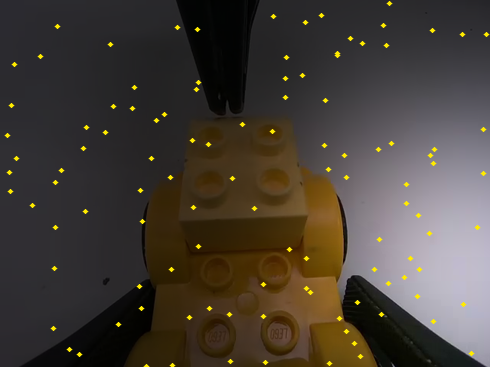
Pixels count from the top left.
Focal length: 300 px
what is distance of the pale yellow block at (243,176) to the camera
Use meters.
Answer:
0.079 m
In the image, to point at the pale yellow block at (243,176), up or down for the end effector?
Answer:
up
